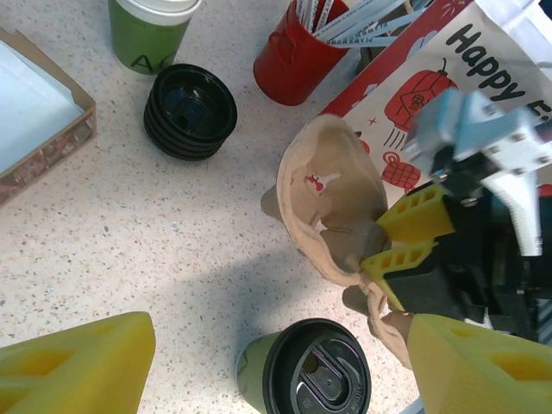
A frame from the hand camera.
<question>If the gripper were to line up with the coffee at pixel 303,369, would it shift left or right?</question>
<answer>Right.</answer>
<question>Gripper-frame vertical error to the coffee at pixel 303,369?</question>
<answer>13.2 cm down.</answer>
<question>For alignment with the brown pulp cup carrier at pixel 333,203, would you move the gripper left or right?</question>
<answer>Right.</answer>
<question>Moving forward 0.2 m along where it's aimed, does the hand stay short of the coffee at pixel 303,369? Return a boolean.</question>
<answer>False</answer>
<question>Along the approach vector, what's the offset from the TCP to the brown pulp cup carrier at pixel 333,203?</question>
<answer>18.0 cm.</answer>
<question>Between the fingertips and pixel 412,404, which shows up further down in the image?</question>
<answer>Pixel 412,404.</answer>
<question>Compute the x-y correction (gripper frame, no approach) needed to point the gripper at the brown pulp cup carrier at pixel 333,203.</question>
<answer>4.2 cm right, 5.0 cm down.</answer>
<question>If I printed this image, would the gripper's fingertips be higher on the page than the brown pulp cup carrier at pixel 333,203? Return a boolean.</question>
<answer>False.</answer>
